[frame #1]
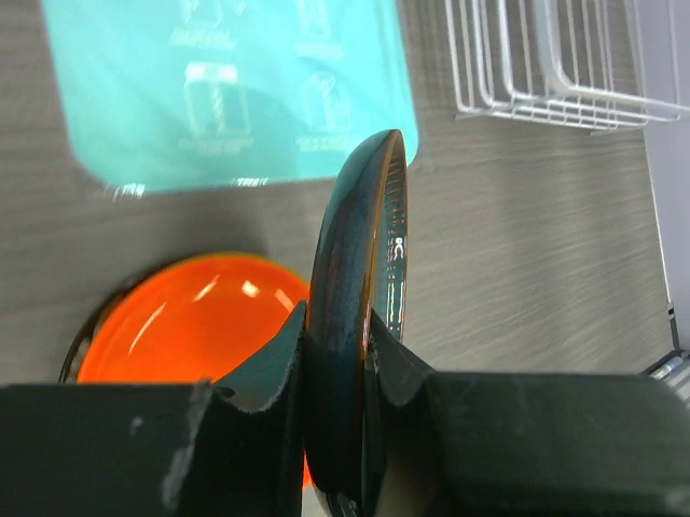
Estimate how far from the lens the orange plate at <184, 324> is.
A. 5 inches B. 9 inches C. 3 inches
B.
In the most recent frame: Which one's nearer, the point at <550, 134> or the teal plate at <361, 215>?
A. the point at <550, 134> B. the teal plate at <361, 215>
B.
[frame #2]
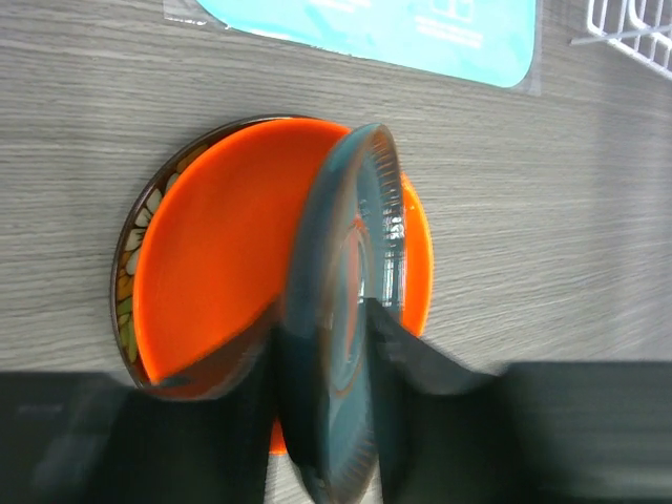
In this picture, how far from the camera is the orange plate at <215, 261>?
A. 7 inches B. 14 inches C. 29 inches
A.
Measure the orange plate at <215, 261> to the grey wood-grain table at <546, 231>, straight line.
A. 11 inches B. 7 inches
A.
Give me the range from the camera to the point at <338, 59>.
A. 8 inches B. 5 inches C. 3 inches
A.
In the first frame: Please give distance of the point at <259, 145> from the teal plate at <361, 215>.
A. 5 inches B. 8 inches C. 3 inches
B.
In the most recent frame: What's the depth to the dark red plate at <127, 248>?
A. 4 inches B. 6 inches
B.
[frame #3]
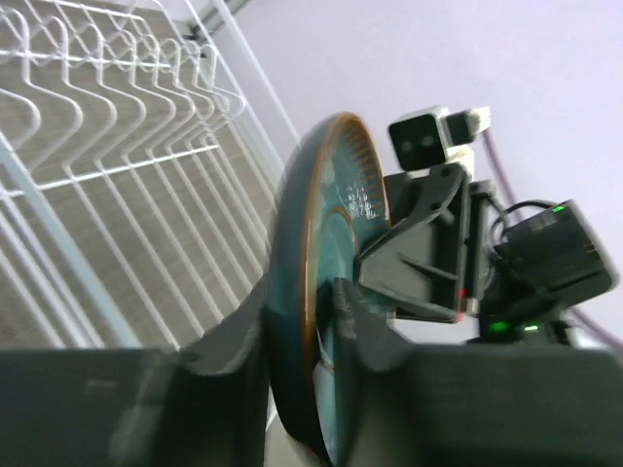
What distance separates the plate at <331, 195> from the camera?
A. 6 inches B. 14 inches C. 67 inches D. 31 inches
A.
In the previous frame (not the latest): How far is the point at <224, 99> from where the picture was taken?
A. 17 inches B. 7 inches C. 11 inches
B.
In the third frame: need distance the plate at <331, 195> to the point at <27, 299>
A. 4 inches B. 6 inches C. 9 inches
C.
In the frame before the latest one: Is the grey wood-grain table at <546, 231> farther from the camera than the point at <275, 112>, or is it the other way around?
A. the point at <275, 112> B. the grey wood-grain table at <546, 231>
B.
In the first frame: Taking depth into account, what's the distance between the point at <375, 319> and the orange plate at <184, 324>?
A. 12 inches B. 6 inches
B.
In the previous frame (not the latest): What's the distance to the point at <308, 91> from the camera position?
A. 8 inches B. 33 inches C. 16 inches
A.
